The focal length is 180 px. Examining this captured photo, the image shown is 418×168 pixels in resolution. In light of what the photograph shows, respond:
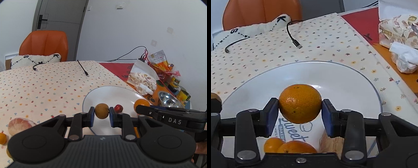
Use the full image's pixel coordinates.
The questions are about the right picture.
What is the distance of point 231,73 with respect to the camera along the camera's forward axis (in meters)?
0.383

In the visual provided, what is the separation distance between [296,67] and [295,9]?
0.588 meters

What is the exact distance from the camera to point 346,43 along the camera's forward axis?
37.8cm

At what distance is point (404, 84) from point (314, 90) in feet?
0.540

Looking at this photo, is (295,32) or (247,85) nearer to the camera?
(247,85)

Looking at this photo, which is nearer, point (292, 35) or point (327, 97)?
point (327, 97)

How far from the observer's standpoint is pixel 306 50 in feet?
1.298

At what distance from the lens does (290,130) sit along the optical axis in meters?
0.223

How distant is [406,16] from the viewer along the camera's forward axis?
273 millimetres

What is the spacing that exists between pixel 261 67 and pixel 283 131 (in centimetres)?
19.0

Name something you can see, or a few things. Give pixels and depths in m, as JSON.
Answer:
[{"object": "tissue pack", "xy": [411, 31], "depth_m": 0.264}, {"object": "orange chair", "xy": [262, 1], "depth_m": 0.877}]

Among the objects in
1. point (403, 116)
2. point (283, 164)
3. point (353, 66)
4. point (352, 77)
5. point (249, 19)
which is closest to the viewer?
point (283, 164)

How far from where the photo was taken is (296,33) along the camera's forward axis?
0.481 m

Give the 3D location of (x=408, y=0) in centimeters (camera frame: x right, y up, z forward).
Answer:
(15.8, 12.9, 25.0)

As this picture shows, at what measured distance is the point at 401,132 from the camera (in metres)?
0.081

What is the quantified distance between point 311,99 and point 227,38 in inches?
34.10

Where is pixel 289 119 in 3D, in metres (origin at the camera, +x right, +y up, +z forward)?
(-0.017, -0.026, 0.129)

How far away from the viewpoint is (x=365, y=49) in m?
0.334
